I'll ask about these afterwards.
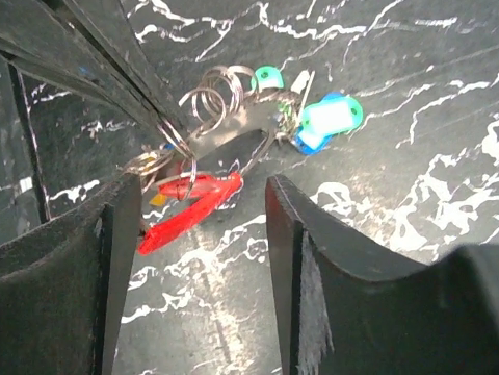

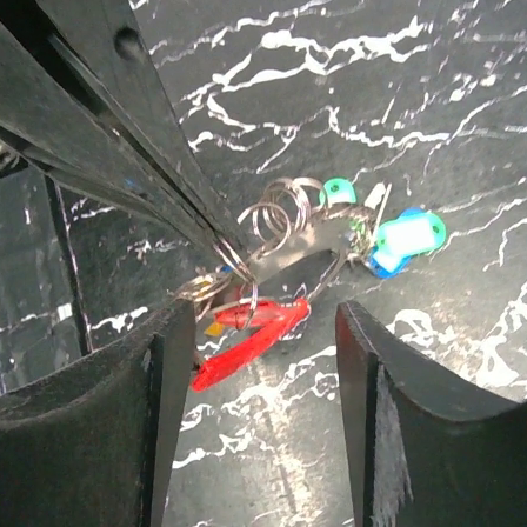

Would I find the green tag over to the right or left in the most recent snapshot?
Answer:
right
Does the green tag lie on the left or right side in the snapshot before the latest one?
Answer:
right
